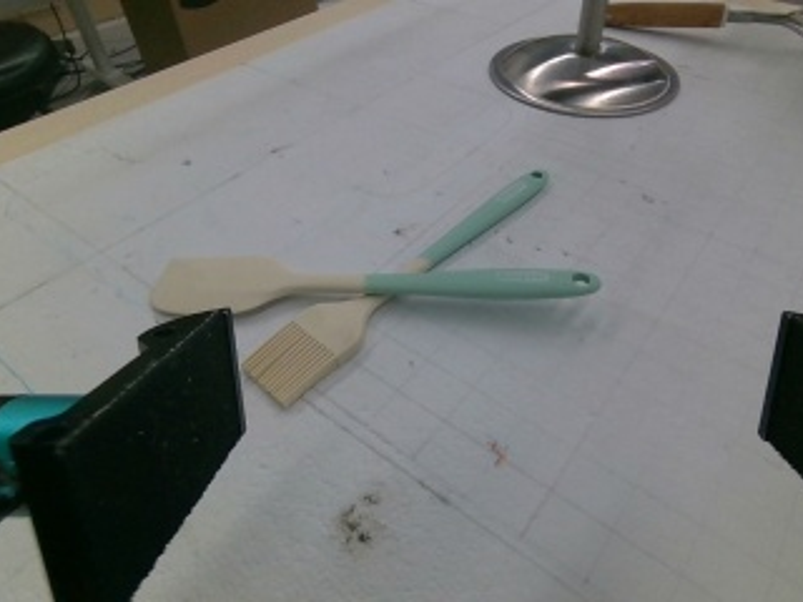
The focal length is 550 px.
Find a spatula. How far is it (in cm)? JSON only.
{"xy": [209, 282], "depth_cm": 26.8}
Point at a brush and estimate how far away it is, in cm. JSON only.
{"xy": [314, 344], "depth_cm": 23.2}
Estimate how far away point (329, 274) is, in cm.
26.3
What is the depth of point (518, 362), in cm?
23.5
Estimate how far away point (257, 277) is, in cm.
27.1
